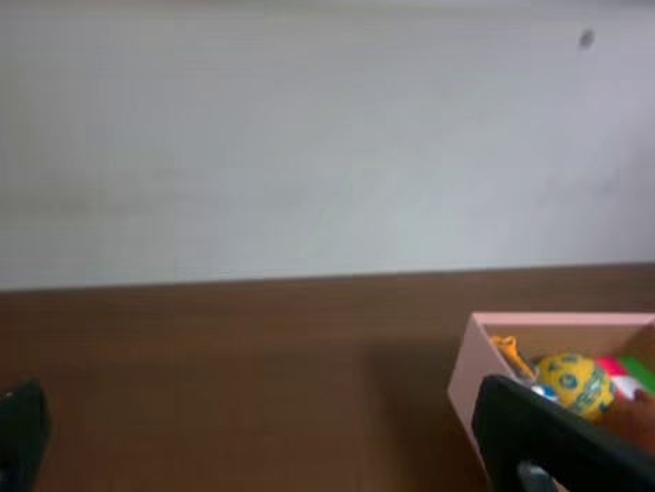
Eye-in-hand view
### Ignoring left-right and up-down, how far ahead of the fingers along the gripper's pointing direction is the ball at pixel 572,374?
Roughly 25 cm

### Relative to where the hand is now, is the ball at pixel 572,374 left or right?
Right

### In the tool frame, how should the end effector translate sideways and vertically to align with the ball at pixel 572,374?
Right 28 cm, down 22 cm

